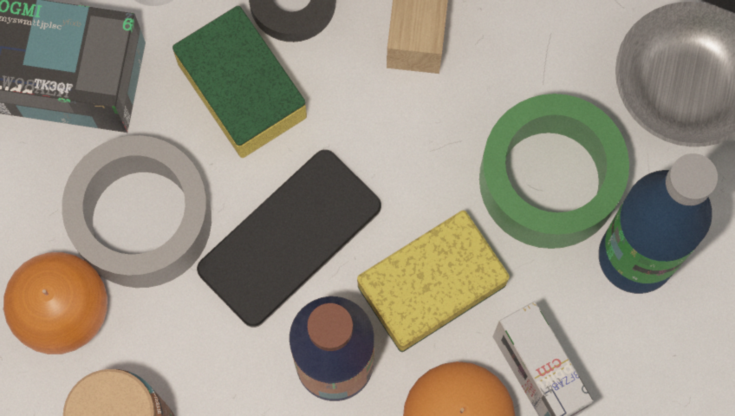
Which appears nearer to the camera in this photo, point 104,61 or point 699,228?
point 699,228

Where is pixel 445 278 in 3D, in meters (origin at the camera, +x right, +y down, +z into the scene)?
(0.058, 0.053, 1.247)

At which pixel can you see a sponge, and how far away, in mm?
[240,81], 1277 mm

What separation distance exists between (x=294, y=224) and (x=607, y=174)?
0.240 metres

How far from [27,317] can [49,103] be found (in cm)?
16.7

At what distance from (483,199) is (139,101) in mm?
280

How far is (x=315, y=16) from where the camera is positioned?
4.306 feet

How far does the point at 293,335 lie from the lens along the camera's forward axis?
1153 mm

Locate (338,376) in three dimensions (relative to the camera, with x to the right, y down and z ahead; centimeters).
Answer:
(-2.0, 11.6, 114.9)

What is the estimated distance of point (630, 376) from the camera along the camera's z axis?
4.141 feet

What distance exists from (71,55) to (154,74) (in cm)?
8.6

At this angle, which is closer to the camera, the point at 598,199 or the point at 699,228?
the point at 699,228

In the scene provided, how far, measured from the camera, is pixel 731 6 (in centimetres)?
188.6

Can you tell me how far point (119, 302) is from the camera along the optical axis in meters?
1.276

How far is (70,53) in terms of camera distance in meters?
1.255

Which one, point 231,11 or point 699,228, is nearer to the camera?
point 699,228

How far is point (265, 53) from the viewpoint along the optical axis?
1282 millimetres

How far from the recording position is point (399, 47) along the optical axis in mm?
1277
